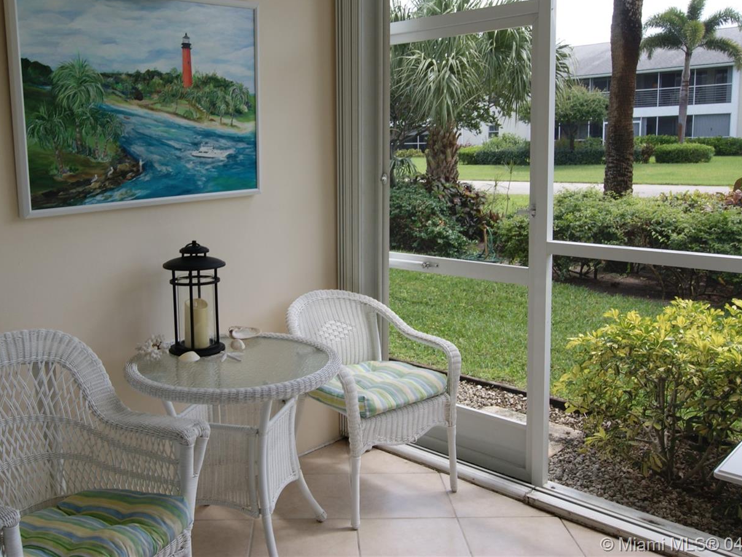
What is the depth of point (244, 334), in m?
2.774
